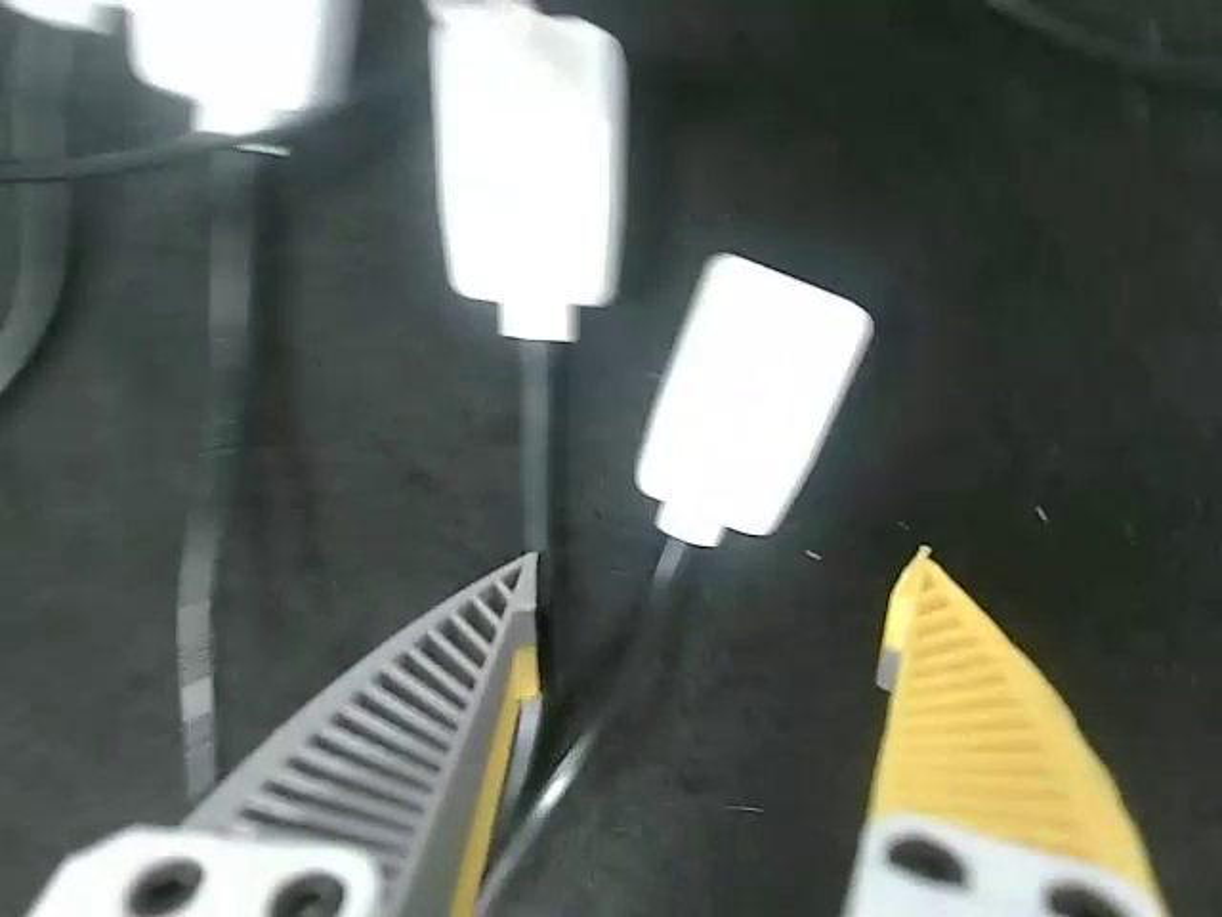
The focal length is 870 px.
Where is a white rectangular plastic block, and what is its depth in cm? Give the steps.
Pixel: (749, 421)
Edge pixels: (693, 544), (796, 280)
Size in the image = sqrt((796 - 693)^2 + (544 - 280)^2) = 283 px
True size ≈ 5.6 cm
Distance = focal length * true size / size in the image = 870 * 5.6 / 283 = 17.2 cm
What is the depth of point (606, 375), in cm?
18.4
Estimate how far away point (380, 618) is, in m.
0.20
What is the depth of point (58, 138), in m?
0.18
